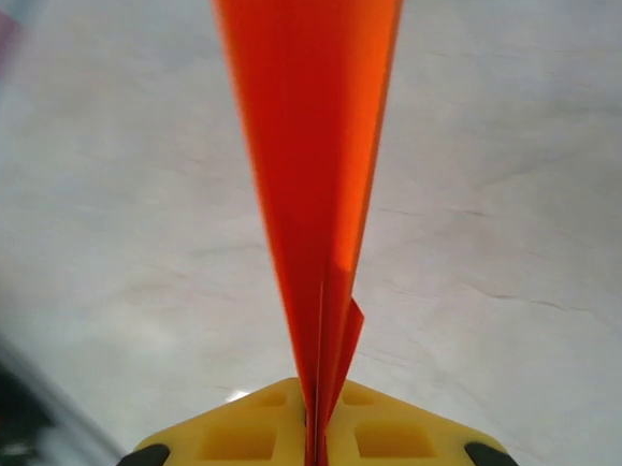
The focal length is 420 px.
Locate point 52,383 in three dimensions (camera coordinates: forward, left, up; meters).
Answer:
(0.387, 0.242, -0.141)

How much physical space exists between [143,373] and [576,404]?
0.31 meters

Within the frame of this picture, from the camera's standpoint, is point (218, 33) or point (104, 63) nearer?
point (218, 33)

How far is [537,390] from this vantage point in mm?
235

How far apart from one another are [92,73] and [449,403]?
486 mm

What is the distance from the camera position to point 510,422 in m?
0.24

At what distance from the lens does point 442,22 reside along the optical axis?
0.31m

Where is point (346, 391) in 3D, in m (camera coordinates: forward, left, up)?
(0.081, -0.007, -0.031)

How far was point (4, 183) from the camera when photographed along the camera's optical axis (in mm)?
493

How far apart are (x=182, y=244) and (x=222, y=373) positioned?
0.12 metres

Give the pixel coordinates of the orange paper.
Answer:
[309,143]

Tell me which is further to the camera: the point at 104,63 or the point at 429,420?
the point at 104,63

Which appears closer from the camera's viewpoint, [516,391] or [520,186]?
[516,391]

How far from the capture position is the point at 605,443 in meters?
0.22

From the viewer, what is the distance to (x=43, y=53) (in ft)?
1.72

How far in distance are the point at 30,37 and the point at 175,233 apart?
0.40 m

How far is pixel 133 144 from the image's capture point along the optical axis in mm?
417

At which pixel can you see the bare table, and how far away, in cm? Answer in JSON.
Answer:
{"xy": [529, 197], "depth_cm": 26.1}

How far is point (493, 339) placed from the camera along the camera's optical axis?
25.0cm
